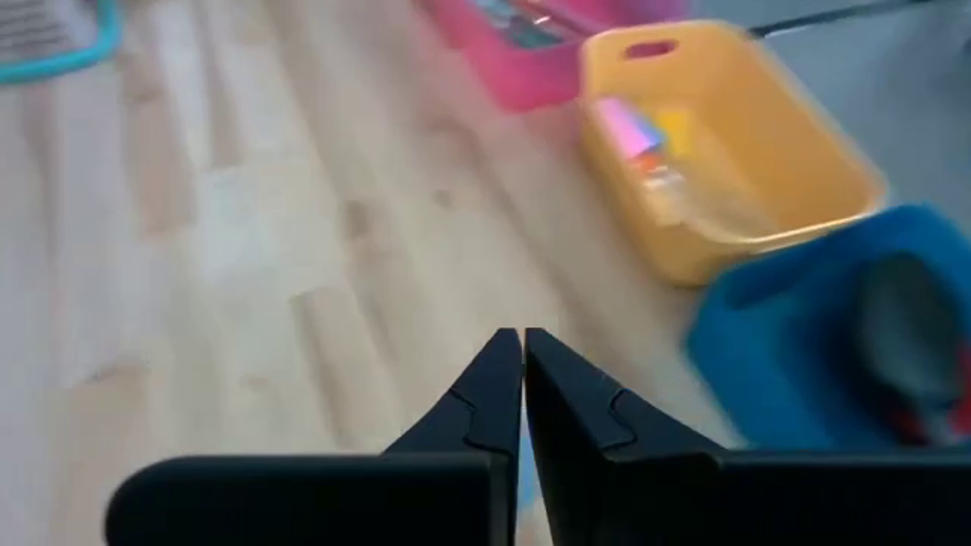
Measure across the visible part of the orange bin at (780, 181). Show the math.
Actual size ~ 15.3 cm
Edge pixels: (602, 179), (804, 95)
Size in the image = sqrt((804 - 602)**2 + (179 - 95)**2) = 219 px
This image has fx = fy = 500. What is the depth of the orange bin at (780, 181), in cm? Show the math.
Depth = focal length * actual size / size in the image = 500 * 15.3 / 219 = 34.9 cm
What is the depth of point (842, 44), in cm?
216.7
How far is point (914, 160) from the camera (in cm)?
180.4
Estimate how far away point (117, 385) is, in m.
0.283
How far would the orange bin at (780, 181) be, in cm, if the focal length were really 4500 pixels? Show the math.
Depth = focal length * actual size / size in the image = 4500 * 15.3 / 219 = 314.4 cm
